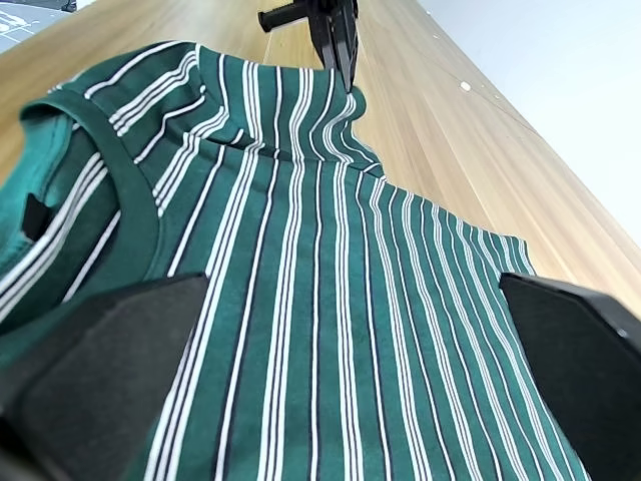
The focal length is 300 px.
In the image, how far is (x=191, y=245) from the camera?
0.176 metres

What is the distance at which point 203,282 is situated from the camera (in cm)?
8.8

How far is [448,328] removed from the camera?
24.1 cm

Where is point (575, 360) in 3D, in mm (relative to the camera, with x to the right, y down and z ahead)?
(52, 21, 64)

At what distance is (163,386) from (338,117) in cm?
25.9

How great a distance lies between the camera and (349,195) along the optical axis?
0.277 m

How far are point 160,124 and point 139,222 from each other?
8.4 cm

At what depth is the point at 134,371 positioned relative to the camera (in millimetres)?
60

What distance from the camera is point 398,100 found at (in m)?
0.489

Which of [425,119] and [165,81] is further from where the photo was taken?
[425,119]

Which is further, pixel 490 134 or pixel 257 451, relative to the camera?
pixel 490 134

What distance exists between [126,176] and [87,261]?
5.5 cm

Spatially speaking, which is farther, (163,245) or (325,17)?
(325,17)

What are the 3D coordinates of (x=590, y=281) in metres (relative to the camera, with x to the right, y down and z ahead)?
(0.368, 0.032, 0.428)

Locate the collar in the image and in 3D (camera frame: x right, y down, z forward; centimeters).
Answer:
(125, 185), at (-11.3, -4.0, 16.8)

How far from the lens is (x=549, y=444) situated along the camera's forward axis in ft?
0.712

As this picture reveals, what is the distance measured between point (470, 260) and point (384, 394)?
0.632ft

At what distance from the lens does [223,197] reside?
0.207 metres
